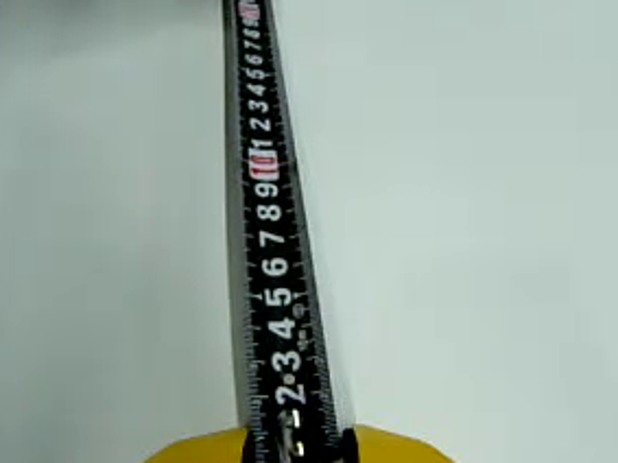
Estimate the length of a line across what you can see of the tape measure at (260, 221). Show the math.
Actual size ~ 2.3 cm
Edges: (232, 226), (301, 215)
Size in pixels = sqrt((301 - 232)**2 + (226 - 215)**2) = 70 px
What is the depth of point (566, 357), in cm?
13.6
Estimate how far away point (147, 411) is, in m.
0.13
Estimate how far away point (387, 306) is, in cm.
14.6
